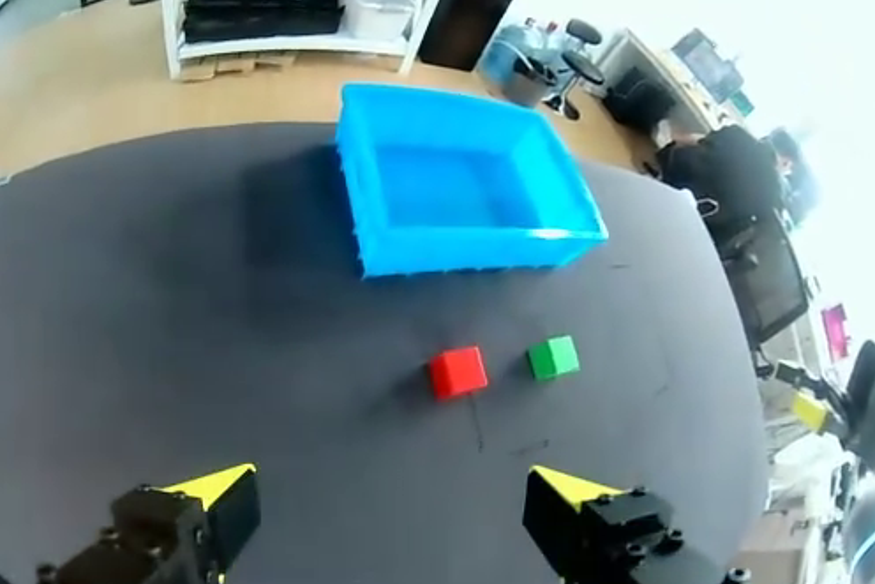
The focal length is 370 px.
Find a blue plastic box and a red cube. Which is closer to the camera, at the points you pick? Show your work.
Blue plastic box: at (463, 182), depth ≈ 35.2 cm
Red cube: at (457, 371), depth ≈ 25.7 cm
Compare the depths: 25.7 < 35.2
Answer: red cube
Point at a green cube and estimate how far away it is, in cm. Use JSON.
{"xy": [556, 355], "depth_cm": 28.6}
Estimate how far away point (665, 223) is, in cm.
48.1
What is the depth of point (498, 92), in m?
1.671
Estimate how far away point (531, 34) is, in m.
1.423
